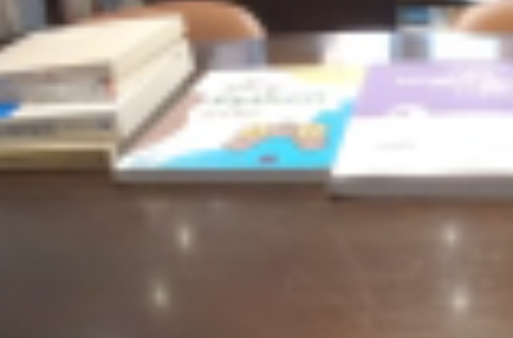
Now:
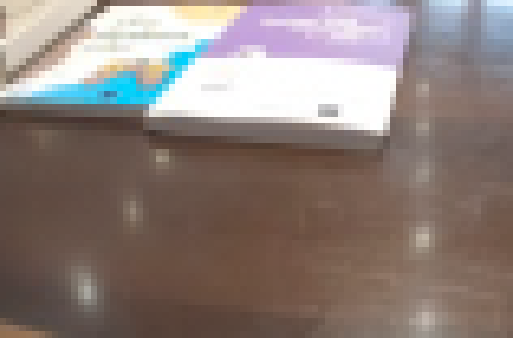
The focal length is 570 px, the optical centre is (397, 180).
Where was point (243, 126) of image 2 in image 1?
[444, 182]
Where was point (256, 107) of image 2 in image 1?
[452, 162]
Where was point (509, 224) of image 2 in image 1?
out of view
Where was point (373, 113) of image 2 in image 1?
out of view
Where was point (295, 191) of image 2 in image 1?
out of view
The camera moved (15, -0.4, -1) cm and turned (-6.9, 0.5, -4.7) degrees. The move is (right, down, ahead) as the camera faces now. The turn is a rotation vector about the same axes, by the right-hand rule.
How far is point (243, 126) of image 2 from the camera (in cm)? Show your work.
In image 1: (444, 182)
Lens distortion: small
Without the rotation = (444, 182) rotated by (6.9, -0.5, 4.7) degrees = (442, 117)
Parallax in x = 442 − 243 = 199 px
Pixels from centre = 442 − 397 = 45 px
Depth = (focal length × move right − pixels from centre × move ahead) ÷ parallax = (570 × 15 − 45 × (-1)) ÷ 199 = (8550 − (-45)) ÷ 199 = 8595 ÷ 199 = 43.2 cm
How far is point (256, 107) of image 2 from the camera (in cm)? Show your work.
In image 1: (452, 162)
Lens distortion: small
Without the rotation = (452, 162) rotated by (6.9, -0.5, 4.7) degrees = (452, 97)
Parallax in x = 452 − 256 = 196 px
Pixels from centre = 452 − 397 = 55 px
Depth = (focal length × move right − pixels from centre × move ahead) ÷ parallax = (570 × 15 − 55 × (-1)) ÷ 196 = (8550 − (-55)) ÷ 196 = 8605 ÷ 196 = 43.9 cm
